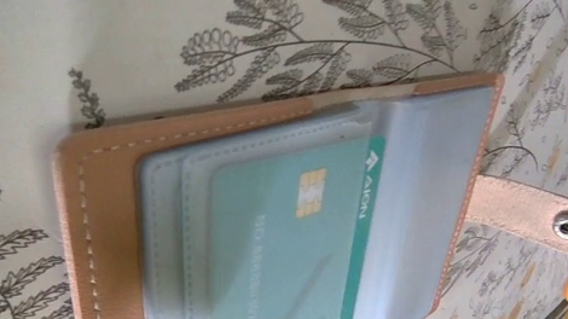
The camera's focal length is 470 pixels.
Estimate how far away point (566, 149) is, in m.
0.288
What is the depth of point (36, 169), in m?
0.075
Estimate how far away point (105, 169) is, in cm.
7.7
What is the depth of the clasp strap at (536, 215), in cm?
18.4
